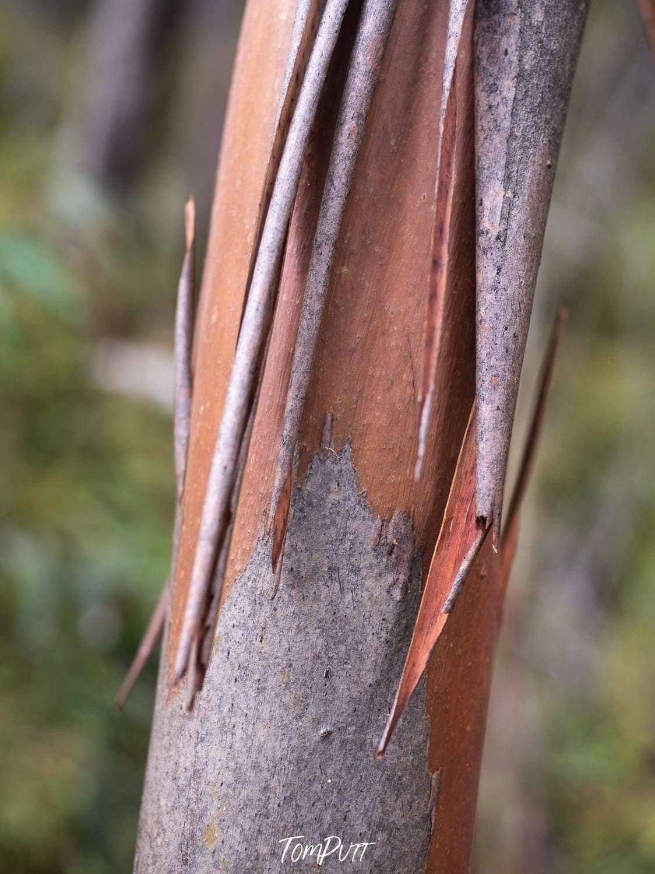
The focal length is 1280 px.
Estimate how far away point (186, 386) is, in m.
0.497
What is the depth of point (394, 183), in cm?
43.9
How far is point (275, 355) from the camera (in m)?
0.439
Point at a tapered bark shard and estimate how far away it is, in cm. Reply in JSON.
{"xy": [443, 572], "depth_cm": 42.9}
